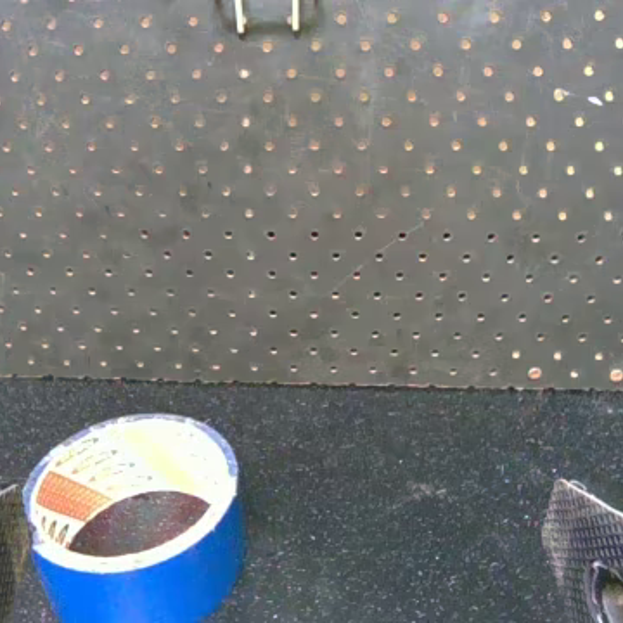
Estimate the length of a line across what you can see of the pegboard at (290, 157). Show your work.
True span ≈ 20.9 cm
Opposite edges: (290, 33), (290, 381)
Span in the image = 381 − 33 = 348 px
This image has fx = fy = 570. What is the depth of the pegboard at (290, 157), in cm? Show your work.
Depth = focal length × true span / span in the image = 570 × 20.9 / 348 = 34.2 cm
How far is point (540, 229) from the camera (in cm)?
32.8
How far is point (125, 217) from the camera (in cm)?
34.3
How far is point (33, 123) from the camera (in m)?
0.324
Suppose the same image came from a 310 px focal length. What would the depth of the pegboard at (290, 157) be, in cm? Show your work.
Depth = focal length × true span / span in the image = 310 × 20.9 / 348 = 18.6 cm
